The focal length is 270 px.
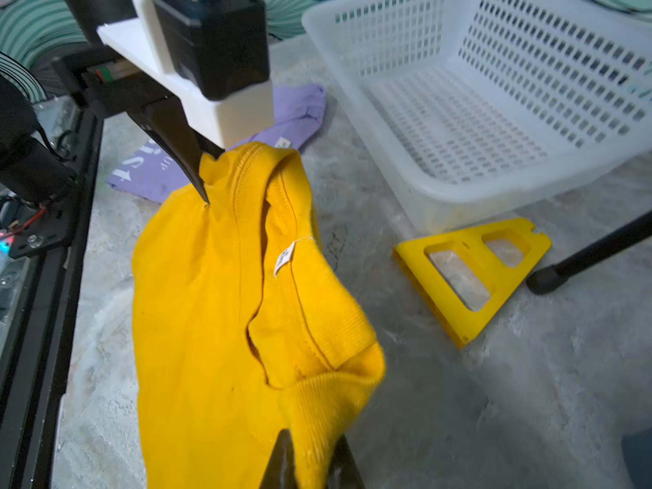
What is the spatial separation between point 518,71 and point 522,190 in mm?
233

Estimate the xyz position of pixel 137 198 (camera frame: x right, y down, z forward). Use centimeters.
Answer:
(-22.8, -5.2, 31.2)

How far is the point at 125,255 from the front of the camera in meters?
0.277

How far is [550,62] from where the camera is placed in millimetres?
327

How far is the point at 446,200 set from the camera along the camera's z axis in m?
0.205

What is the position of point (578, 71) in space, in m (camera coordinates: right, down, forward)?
(0.258, -0.167, 0.303)

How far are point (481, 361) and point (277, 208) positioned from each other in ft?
0.626

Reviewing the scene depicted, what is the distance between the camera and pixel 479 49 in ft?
1.305

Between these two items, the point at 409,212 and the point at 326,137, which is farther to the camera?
the point at 326,137

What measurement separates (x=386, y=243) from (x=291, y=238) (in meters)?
0.149

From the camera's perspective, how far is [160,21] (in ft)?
0.290

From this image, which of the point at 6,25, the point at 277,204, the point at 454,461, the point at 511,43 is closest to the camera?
the point at 277,204

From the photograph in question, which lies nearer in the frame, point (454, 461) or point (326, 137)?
point (454, 461)

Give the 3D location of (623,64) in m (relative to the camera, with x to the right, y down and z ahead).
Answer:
(0.269, -0.153, 0.270)

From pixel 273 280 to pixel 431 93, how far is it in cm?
37.7

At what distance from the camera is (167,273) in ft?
0.765

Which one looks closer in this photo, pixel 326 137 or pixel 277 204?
pixel 277 204

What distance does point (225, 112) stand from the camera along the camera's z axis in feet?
0.327

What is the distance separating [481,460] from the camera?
194mm

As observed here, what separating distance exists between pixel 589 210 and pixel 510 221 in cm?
8.6

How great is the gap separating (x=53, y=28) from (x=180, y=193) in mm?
511

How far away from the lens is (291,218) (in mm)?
141

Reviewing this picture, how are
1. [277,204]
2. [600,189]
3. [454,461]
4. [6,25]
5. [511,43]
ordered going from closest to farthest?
1. [277,204]
2. [454,461]
3. [600,189]
4. [511,43]
5. [6,25]
